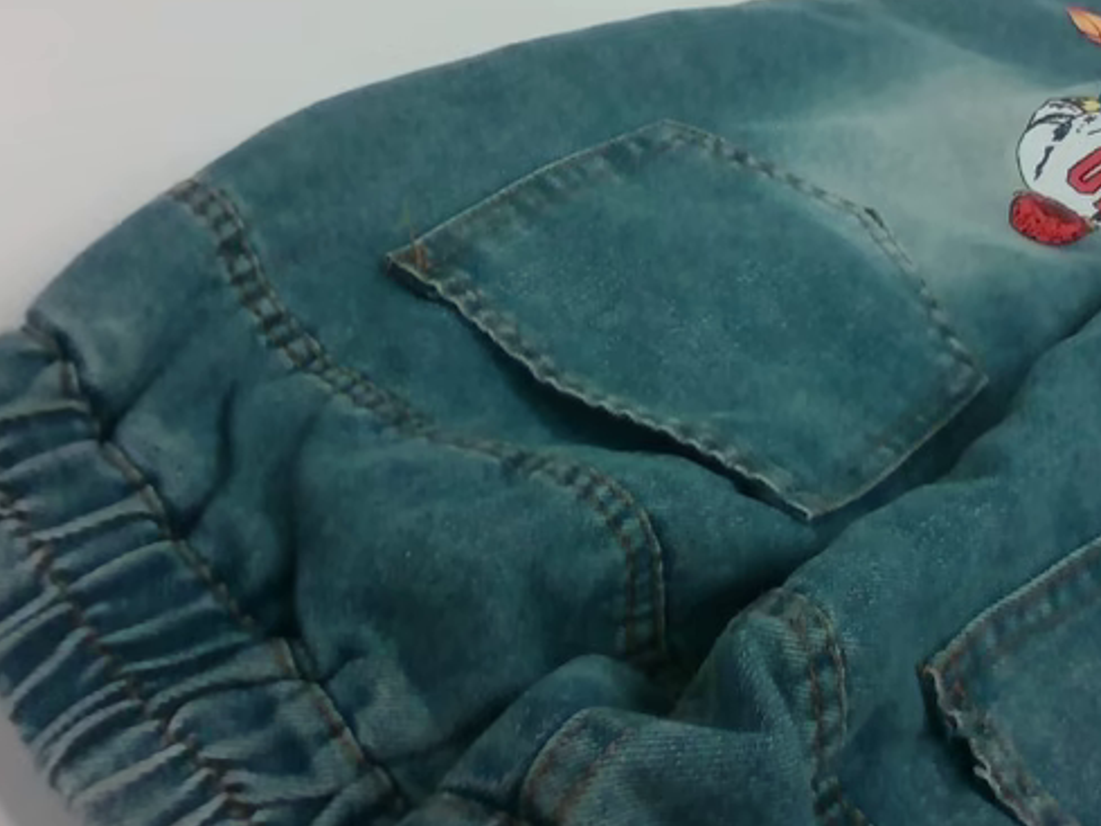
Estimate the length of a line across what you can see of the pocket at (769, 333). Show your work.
Actual size ≈ 12.0 cm
Edges: (499, 192), (944, 424)
Size in pixels = sqrt((944 - 499)^2 + (424 - 192)^2) = 502 px
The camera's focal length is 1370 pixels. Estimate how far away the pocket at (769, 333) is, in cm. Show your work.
Distance from the camera = focal length * actual size / size in pixels = 1370 * 12.0 / 502 = 32.7 cm
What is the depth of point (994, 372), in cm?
34.3
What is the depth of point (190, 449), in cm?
25.4
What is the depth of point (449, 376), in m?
0.291
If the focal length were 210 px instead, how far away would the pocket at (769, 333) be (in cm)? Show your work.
Distance from the camera = focal length * actual size / size in pixels = 210 * 12.0 / 502 = 5.0 cm
